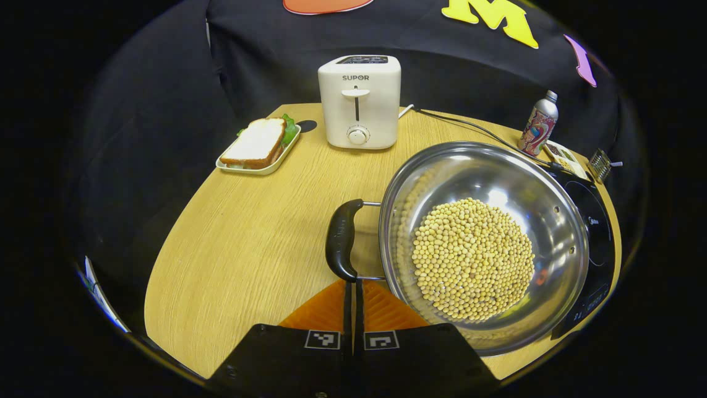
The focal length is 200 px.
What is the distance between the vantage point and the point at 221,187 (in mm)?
272

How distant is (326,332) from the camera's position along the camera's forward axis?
0.07 m

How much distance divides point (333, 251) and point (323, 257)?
0.07 meters

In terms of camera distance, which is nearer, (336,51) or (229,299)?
(229,299)

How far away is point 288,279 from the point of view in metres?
0.18

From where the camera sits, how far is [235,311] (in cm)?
15.5

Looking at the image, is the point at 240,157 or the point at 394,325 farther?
the point at 240,157

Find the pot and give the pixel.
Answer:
(546, 217)

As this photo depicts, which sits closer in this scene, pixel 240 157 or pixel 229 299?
pixel 229 299

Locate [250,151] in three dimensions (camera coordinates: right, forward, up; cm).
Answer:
(-15.9, 26.9, 8.1)

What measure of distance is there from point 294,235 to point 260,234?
45 millimetres

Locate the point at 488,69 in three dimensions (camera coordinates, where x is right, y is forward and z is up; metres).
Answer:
(0.384, 0.345, 0.422)

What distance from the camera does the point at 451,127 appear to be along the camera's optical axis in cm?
35.4

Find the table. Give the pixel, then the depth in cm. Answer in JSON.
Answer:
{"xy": [242, 242], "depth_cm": 21.2}

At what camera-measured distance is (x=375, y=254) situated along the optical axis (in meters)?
0.20

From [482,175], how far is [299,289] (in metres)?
0.26

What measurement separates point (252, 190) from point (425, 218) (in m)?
0.24

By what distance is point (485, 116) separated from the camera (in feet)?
1.55

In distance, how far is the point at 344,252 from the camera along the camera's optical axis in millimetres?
139
